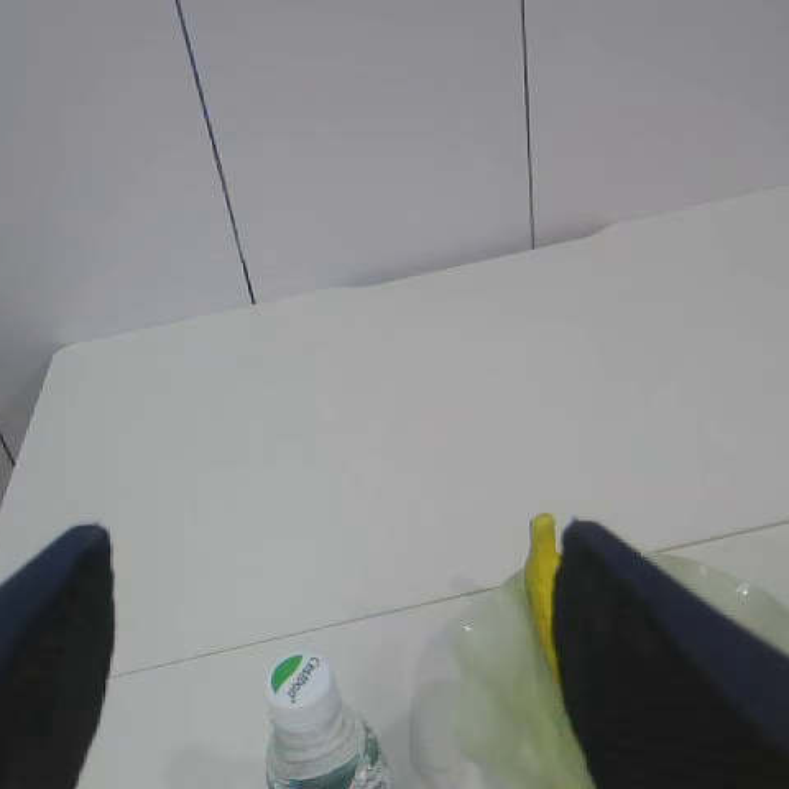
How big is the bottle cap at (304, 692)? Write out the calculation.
Physical size: about 3.1 cm
Edges: (266, 701), (335, 685)
Size in the image = sqrt((335 - 266)^2 + (701 - 685)^2) = 71 px
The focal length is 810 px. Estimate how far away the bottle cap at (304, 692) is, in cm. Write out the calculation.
Distance = focal length * physical size / size in the image = 810 * 3.1 / 71 = 35.4 cm
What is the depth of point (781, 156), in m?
1.11
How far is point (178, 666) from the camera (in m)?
0.61
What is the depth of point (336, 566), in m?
0.67
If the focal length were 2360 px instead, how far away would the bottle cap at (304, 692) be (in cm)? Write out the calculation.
Distance = focal length * physical size / size in the image = 2360 * 3.1 / 71 = 103.0 cm
